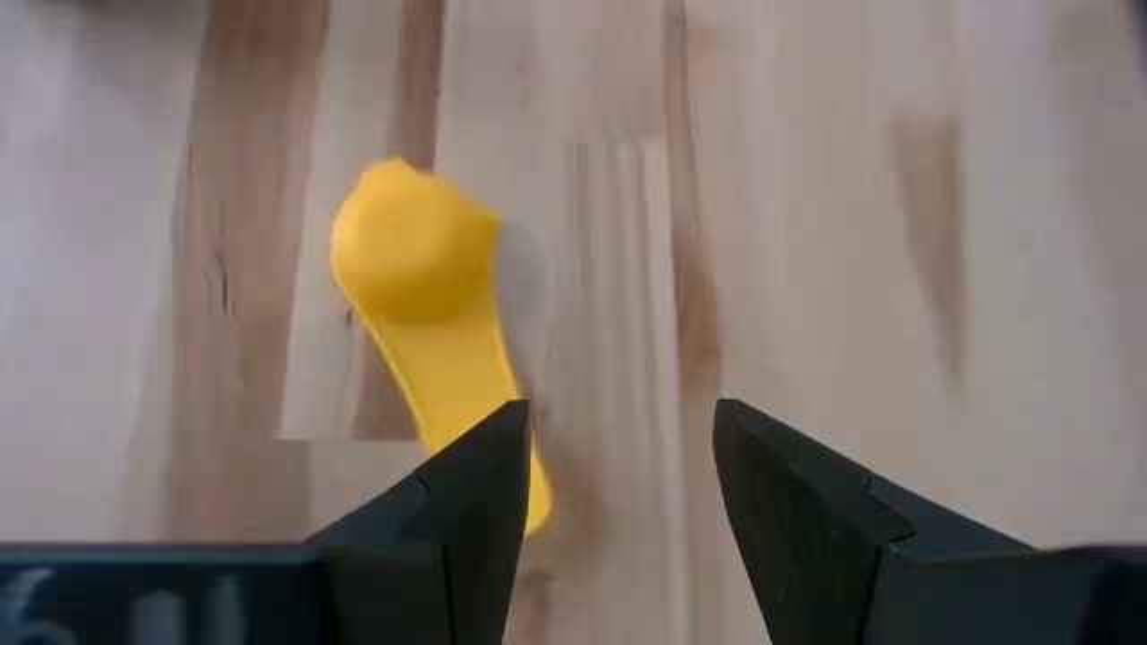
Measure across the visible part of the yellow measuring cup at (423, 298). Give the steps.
Physical span ≈ 4.7 cm
Endpoints: (368, 328), (492, 263)
Span in pixels = √((492 − 368)² + (328 − 263)²) = 140 px
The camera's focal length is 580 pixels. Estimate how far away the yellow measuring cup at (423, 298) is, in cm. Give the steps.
Distance from the camera = focal length × physical span ÷ span in pixels = 580 × 4.7 ÷ 140 = 19.5 cm
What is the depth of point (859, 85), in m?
0.247
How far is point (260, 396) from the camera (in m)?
0.188
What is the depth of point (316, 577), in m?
0.035
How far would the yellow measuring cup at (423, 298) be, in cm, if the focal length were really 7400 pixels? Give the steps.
Distance from the camera = focal length × physical span ÷ span in pixels = 7400 × 4.7 ÷ 140 = 248.4 cm
